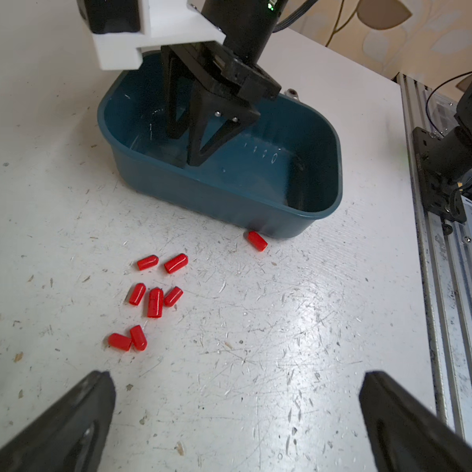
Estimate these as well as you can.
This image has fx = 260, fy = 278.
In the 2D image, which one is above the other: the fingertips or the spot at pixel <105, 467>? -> the fingertips
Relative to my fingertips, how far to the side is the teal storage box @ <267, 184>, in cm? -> right 3.7
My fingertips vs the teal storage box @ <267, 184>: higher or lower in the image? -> lower
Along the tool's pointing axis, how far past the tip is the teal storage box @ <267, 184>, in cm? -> 26.2
